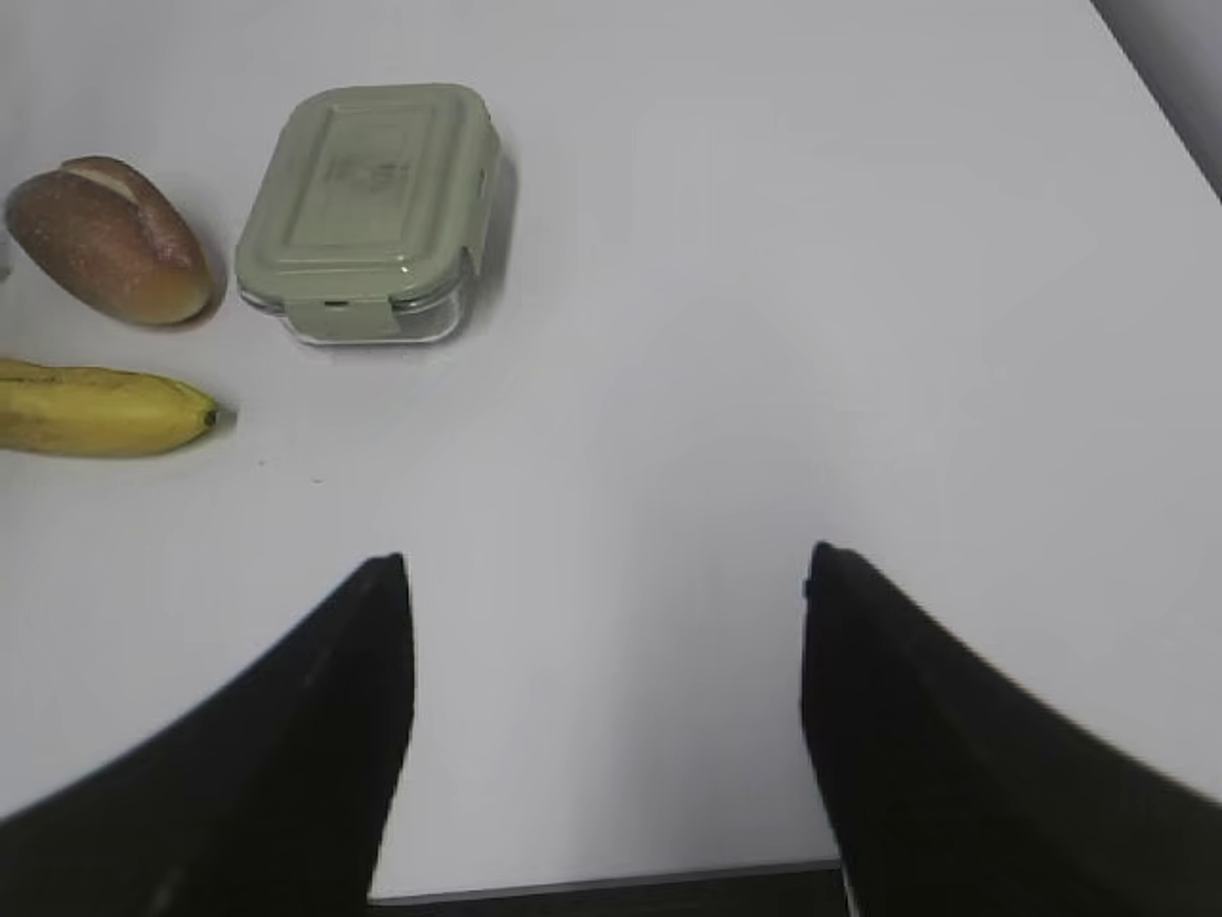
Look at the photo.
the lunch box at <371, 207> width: 4 inches
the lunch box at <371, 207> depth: 16 inches
